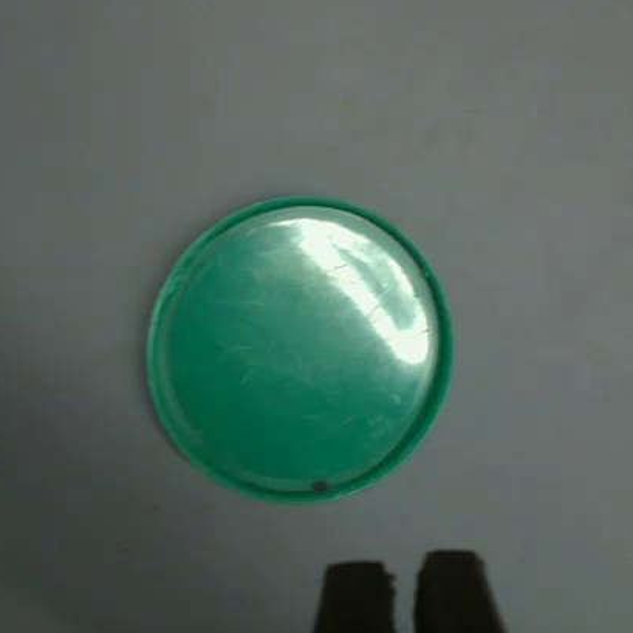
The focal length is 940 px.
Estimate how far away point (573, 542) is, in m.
0.29
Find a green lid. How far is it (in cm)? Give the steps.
Location: (299, 344)
Edge pixels: (146, 349), (452, 349)
Size in the image = 452 − 146 = 306 px
True size ≈ 8.9 cm
Distance from the camera = focal length × true size ÷ size in the image = 940 × 8.9 ÷ 306 = 27.3 cm
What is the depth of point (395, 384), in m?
0.28
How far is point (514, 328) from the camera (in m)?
0.29
